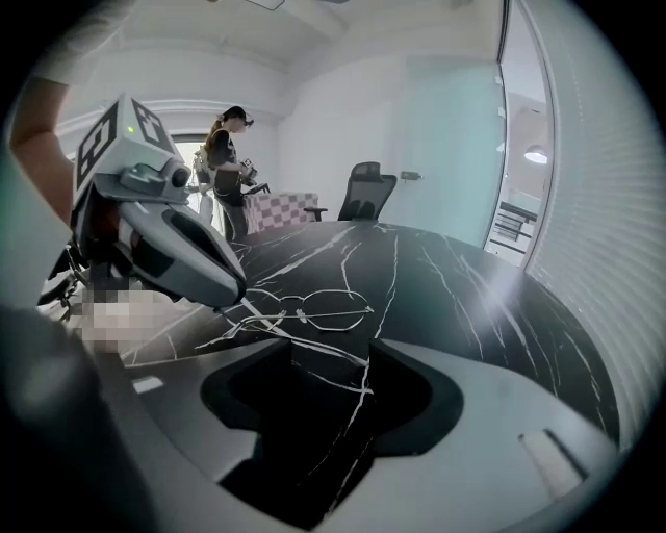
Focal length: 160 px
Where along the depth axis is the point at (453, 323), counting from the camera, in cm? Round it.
about 15 centimetres

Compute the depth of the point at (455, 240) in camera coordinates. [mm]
about 451 millimetres

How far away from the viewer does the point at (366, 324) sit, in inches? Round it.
about 6 inches

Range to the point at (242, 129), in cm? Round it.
about 118 centimetres

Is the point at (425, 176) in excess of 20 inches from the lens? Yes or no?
yes

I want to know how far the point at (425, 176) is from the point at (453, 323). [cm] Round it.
about 157 centimetres

